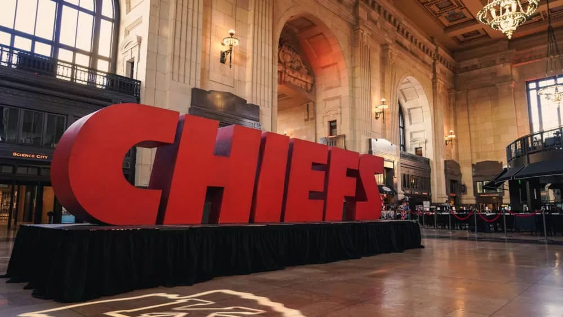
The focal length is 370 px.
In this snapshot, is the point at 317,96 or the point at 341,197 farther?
the point at 317,96

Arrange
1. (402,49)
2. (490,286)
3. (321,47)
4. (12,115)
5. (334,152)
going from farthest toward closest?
1. (402,49)
2. (321,47)
3. (12,115)
4. (334,152)
5. (490,286)

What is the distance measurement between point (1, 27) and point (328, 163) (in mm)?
12508

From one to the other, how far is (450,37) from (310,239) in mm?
30048

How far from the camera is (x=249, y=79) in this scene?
15.8 m

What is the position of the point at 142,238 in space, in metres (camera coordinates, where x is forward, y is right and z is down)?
(5.12, -1.93, 1.11)

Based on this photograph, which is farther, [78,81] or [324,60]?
[324,60]

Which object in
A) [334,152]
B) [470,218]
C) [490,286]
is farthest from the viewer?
[470,218]

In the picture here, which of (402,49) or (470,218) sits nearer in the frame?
(470,218)

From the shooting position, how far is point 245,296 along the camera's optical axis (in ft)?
15.2

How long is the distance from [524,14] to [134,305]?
15799 mm

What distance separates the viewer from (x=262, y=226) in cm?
661

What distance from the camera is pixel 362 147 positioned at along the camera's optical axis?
71.3 feet

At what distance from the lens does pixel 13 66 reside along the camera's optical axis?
11.1 metres

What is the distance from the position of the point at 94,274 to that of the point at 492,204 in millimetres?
33652

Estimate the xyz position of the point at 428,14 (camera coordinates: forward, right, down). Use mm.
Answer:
(27719, 11054, -10822)

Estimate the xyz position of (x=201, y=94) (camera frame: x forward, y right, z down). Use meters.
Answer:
(13.70, -2.98, -2.36)

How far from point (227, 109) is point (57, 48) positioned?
23.0 ft

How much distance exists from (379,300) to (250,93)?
12325 millimetres

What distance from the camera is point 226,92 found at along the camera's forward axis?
14.8m

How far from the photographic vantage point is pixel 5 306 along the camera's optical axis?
3.99m

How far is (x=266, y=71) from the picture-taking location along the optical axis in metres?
16.3

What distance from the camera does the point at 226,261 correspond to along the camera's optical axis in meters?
6.12
